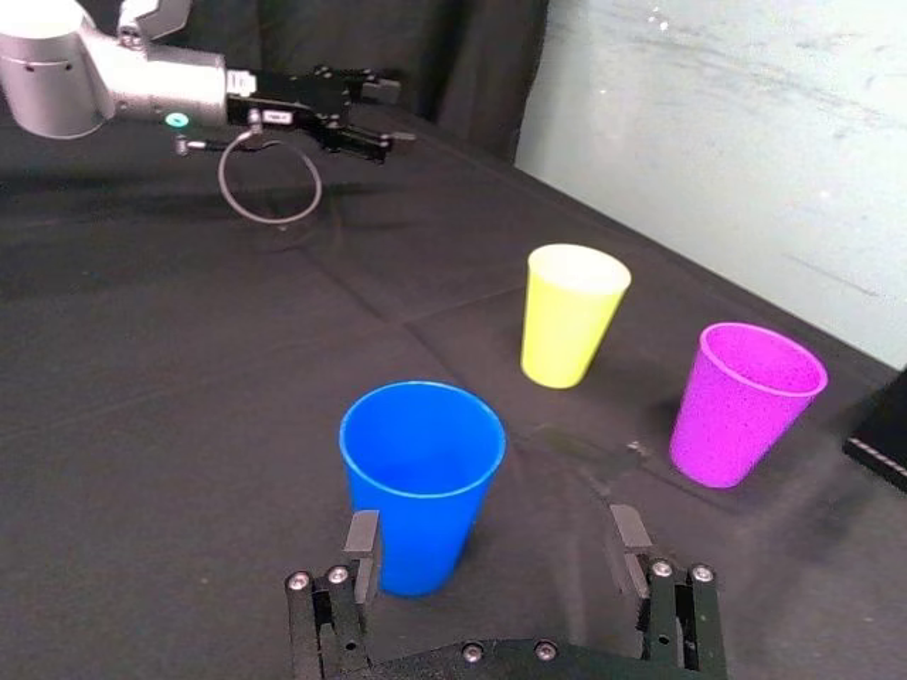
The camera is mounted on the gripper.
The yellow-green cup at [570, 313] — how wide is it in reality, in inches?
I'd estimate 2.2 inches.

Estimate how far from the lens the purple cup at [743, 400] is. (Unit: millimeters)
Roughly 280 millimeters from the viewpoint.

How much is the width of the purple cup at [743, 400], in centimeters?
Something like 5.8 centimeters.

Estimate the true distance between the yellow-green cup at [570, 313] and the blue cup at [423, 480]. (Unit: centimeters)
Straight line: 13.6 centimeters.

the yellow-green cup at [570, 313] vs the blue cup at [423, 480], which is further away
the yellow-green cup

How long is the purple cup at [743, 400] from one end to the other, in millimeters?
Maybe 94 millimeters.

